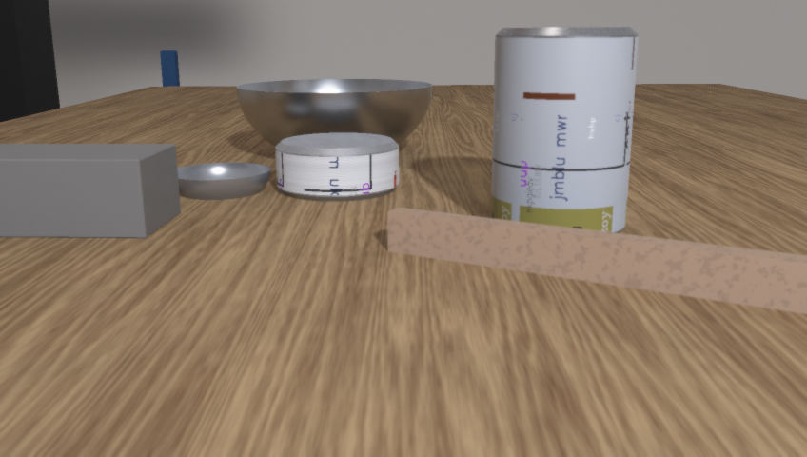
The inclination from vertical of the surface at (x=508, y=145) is 0°.
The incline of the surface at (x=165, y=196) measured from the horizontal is 90°.
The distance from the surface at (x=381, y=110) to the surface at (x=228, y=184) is 15 centimetres.
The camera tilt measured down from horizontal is 14°.
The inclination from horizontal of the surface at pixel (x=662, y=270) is 90°.
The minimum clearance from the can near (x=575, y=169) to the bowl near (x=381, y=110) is 17 centimetres.
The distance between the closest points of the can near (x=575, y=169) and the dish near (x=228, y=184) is 17 centimetres.
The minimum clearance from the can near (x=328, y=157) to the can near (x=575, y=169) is 9 centimetres.
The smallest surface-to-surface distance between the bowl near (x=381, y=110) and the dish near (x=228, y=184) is 5 centimetres.
